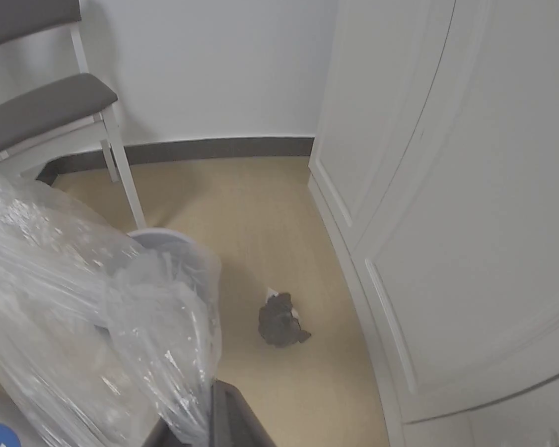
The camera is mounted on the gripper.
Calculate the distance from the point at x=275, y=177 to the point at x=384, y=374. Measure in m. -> 0.751m
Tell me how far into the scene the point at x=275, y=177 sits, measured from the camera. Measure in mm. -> 1009mm
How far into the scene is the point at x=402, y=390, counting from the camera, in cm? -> 42.8cm
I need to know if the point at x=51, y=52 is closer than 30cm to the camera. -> no
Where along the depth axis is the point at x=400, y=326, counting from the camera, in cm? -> 47.7cm
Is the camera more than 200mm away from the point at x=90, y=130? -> yes
